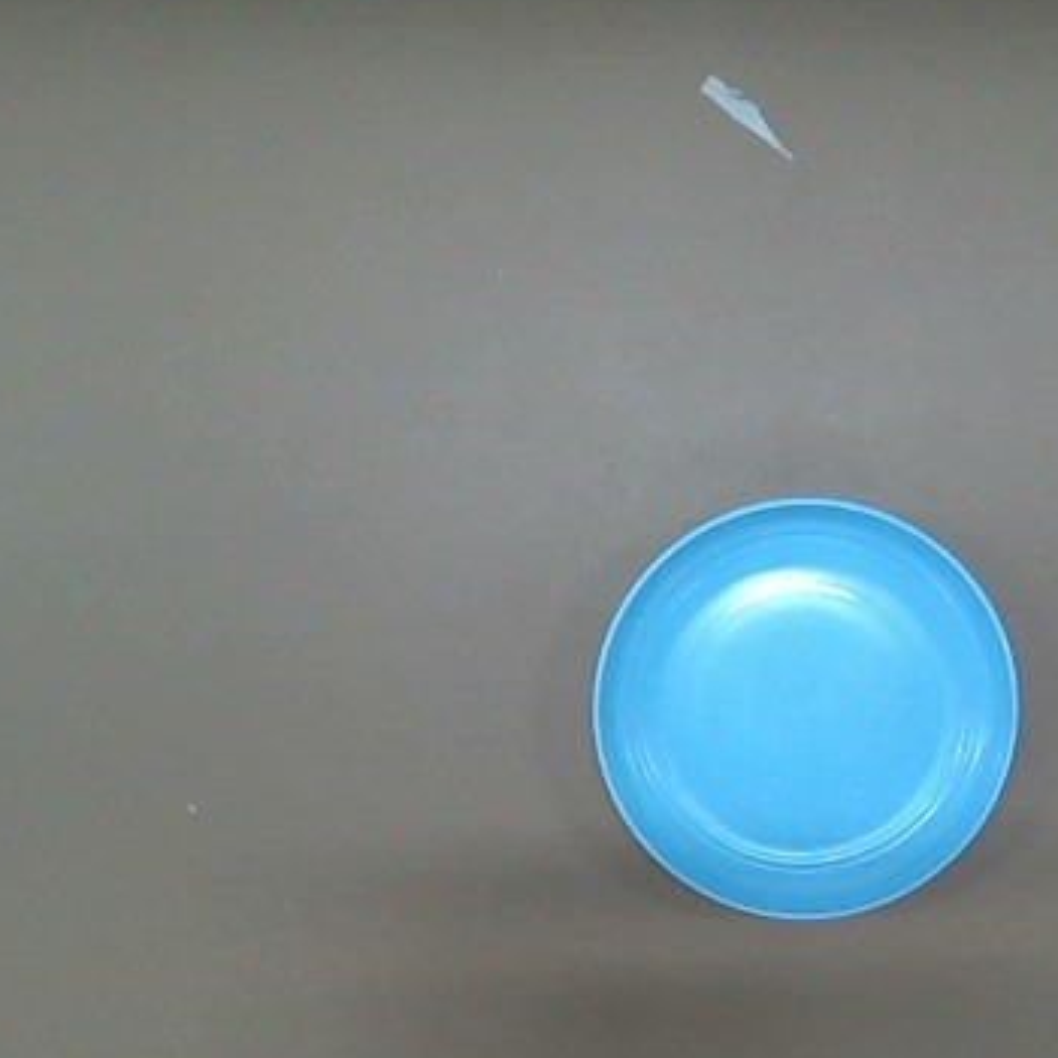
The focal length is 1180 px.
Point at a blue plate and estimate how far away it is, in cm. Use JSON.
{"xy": [805, 687], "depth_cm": 56.2}
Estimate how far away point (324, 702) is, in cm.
57.4
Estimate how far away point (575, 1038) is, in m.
0.58
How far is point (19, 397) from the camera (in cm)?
56.4
